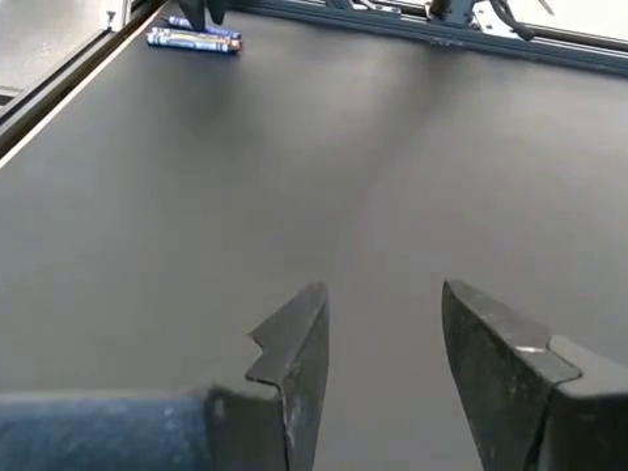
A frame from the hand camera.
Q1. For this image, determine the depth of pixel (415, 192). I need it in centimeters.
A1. 31.3

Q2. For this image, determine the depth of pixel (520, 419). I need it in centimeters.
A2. 6.3

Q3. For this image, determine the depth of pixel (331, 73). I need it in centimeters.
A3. 43.0

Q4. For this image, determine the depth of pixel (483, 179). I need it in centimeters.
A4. 33.1

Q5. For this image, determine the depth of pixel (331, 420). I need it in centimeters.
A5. 19.8

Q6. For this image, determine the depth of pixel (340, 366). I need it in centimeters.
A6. 21.6

